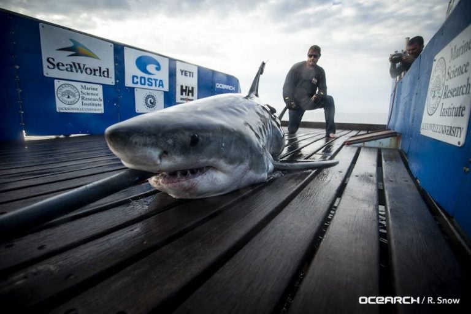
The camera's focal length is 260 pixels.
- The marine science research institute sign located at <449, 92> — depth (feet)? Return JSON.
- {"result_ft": 5.5}
